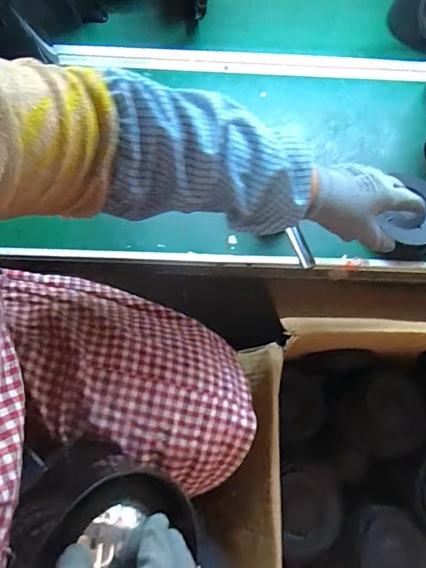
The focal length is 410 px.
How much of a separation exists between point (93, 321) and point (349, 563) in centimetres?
54.8

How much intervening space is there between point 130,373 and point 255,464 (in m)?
0.225

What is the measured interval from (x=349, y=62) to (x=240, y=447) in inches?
24.04

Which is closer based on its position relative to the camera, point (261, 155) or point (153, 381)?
point (261, 155)

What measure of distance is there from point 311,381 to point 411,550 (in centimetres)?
25.4

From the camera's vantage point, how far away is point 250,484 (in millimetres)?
540

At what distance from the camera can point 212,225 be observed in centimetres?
54.5

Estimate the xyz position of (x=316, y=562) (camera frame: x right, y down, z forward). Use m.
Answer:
(0.155, 0.397, 0.702)

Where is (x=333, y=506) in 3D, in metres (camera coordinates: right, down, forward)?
(0.188, 0.332, 0.718)

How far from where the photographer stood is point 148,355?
41.9 cm

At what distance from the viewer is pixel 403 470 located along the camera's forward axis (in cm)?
69.9

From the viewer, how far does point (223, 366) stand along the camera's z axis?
0.449 m

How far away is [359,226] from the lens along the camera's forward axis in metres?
0.412

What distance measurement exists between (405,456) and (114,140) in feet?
2.191

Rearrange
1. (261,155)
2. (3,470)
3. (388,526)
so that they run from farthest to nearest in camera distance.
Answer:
(388,526), (261,155), (3,470)

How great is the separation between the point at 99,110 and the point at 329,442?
2.172 feet

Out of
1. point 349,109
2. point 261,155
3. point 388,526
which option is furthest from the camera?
point 388,526

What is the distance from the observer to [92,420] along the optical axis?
0.392 meters

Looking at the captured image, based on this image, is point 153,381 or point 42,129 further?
point 153,381

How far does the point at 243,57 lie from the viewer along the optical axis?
2.089 ft

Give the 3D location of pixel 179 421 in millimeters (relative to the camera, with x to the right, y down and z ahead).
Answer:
(-30, 119, 407)

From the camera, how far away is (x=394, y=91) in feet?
2.098
